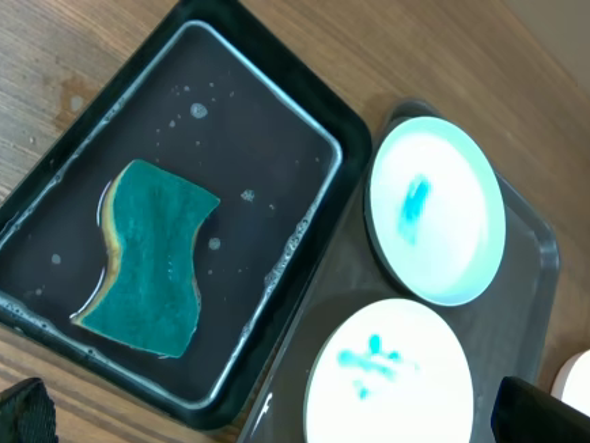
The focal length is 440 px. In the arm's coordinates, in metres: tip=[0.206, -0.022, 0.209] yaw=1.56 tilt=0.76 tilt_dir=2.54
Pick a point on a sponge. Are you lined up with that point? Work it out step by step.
Sponge: pixel (142, 311)
Going straight down, the gripper lands at: (122, 344)
Gap right in the picture ≈ 0.010 m
Gap up in the picture ≈ 0.019 m
Picture right, in the arm's axes = (cos(yaw), sin(yaw)) = (cos(1.56), sin(1.56)) = (0.011, 1.000)
Picture up, in the arm's axes = (-sin(yaw), cos(yaw)) = (-1.000, 0.011)
Move = gap right * picture right + gap up * picture up = 0.010 * (0.011, 1.000) + 0.019 * (-1.000, 0.011) = (-0.019, 0.010) m
Goal = tip + move = (0.206, -0.022) + (-0.019, 0.010) = (0.187, -0.012) m
Length of the move = sqrt((-0.019)^2 + 0.010^2) = 0.021 m
Lined up (within 0.02 m)? 0.021 >= 0.02, so no
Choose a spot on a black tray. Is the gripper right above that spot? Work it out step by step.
Black tray: pixel (278, 140)
Going straight down, the gripper lands at: (122, 344)
Gap right in the picture ≈ 0.116 m
Gap up in the picture ≈ 0.158 m
Picture right, in the arm's axes = (cos(yaw), sin(yaw)) = (cos(1.56), sin(1.56)) = (0.011, 1.000)
Picture up, in the arm's axes = (-sin(yaw), cos(yaw)) = (-1.000, 0.011)
Move = gap right * picture right + gap up * picture up = 0.116 * (0.011, 1.000) + 0.158 * (-1.000, 0.011) = (-0.157, 0.118) m
Goal = tip + move = (0.206, -0.022) + (-0.157, 0.118) = (0.049, 0.096) m
Length of the move = sqrt((-0.157)^2 + 0.118^2) = 0.196 m
Lined up (within 0.02 m)? 0.196 >= 0.02, so no
